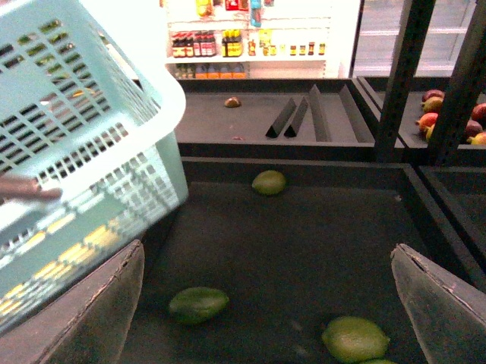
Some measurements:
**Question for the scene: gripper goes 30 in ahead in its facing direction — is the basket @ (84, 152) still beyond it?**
No.

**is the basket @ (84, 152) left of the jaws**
Yes.

